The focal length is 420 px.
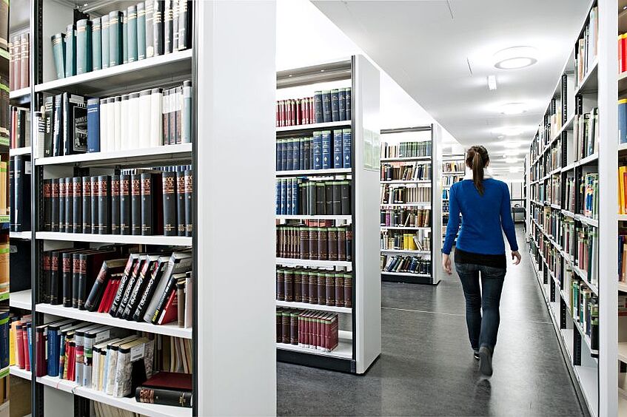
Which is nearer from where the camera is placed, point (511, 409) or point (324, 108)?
point (511, 409)

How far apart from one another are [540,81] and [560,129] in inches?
115

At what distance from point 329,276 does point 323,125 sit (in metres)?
1.21

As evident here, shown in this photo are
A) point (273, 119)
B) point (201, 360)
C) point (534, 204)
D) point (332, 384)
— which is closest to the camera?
point (201, 360)

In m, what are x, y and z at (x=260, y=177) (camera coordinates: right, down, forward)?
(-0.24, -0.14, 1.87)

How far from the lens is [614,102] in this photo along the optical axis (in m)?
2.02

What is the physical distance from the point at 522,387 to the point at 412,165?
435 centimetres

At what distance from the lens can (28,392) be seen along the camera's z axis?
2.28 metres

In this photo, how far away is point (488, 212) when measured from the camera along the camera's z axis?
3113 millimetres

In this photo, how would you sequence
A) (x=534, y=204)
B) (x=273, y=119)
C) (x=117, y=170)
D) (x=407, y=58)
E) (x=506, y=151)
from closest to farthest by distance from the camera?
(x=273, y=119), (x=117, y=170), (x=407, y=58), (x=534, y=204), (x=506, y=151)

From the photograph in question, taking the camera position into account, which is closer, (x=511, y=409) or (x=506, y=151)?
(x=511, y=409)

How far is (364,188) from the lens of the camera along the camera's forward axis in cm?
324

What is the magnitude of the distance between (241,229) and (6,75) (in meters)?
0.94

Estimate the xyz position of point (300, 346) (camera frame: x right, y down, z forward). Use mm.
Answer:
(-103, 1128, 3424)

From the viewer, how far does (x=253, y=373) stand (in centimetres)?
181

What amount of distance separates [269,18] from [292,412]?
227 centimetres

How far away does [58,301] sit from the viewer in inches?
83.0

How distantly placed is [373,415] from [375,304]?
3.40 feet

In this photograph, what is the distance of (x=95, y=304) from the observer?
77.3 inches

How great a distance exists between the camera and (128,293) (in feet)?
6.04

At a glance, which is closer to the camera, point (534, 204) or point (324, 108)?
point (324, 108)

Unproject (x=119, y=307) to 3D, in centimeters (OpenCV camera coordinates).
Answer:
(-86, 44, 186)

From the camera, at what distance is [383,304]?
17.8 ft
